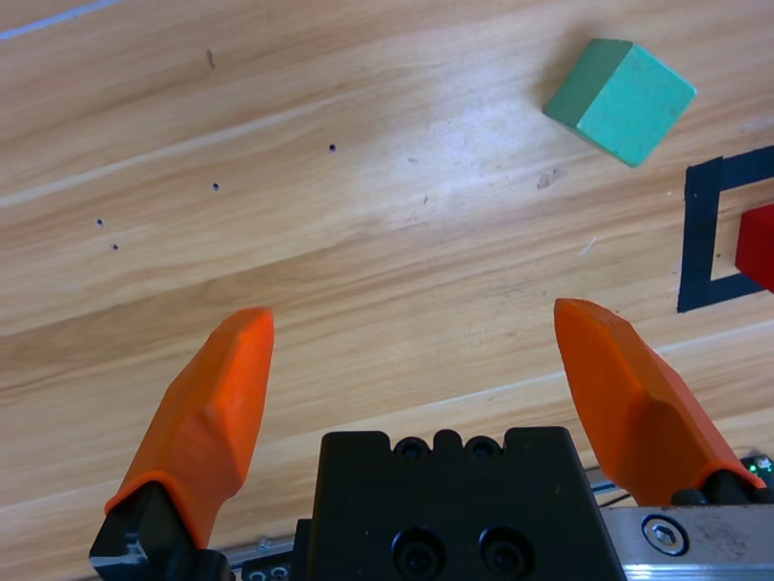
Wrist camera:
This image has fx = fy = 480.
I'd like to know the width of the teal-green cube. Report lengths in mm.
55 millimetres or so.
